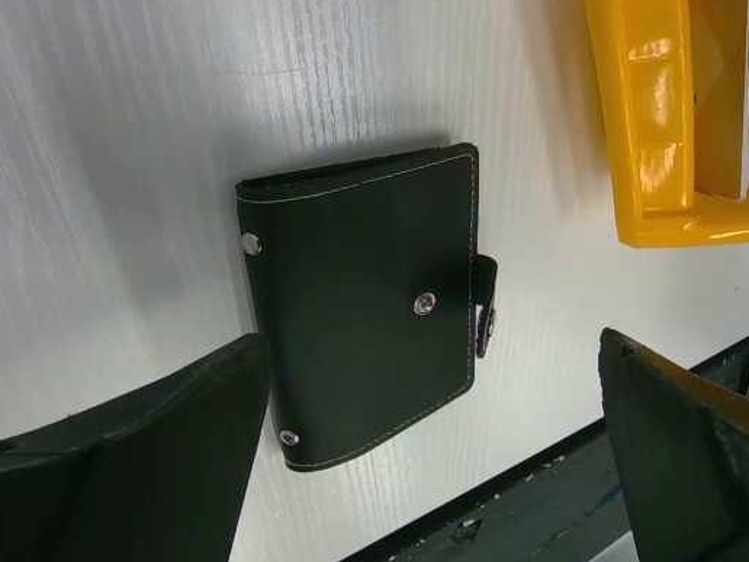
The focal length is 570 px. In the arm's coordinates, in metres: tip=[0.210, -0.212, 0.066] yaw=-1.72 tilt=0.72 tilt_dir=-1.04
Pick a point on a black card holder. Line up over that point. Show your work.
Black card holder: pixel (367, 272)
Spot straight below the gripper: (361, 290)
Gap right in the picture ≈ 0.003 m
Gap up in the picture ≈ 0.006 m
Picture right, in the arm's axes = (cos(yaw), sin(yaw)) = (cos(-1.72), sin(-1.72)) = (-0.149, -0.989)
Picture up, in the arm's axes = (-sin(yaw), cos(yaw)) = (0.989, -0.149)
Move = gap right × picture right + gap up × picture up = 0.003 × (-0.149, -0.989) + 0.006 × (0.989, -0.149) = (0.005, -0.004) m
Target = tip + move = (0.210, -0.212) + (0.005, -0.004) = (0.215, -0.216) m
Distance to move = √(0.005² + (-0.004)²) = 0.006 m
Lined up already (within 0.02 m)? 0.006 < 0.02, so yes
